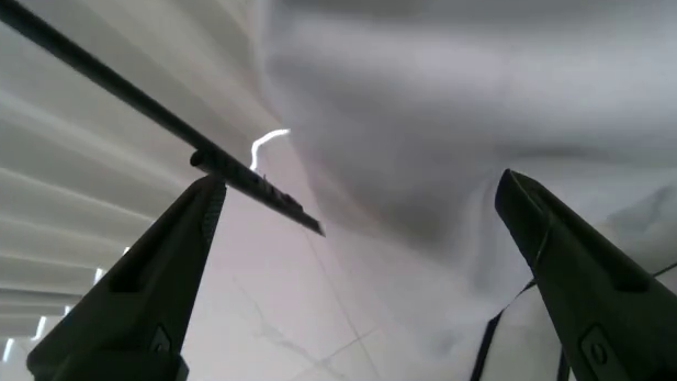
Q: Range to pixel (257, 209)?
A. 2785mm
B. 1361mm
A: B.
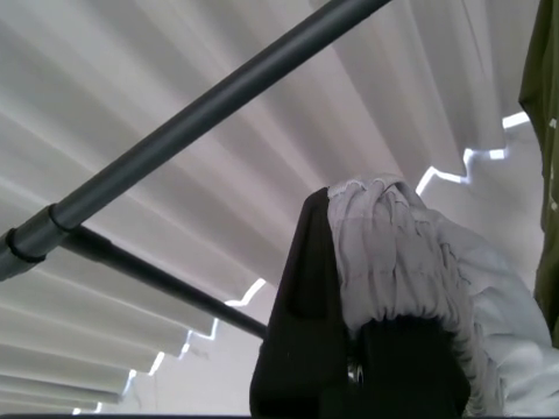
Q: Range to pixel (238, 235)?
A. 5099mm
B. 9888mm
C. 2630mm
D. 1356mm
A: D.
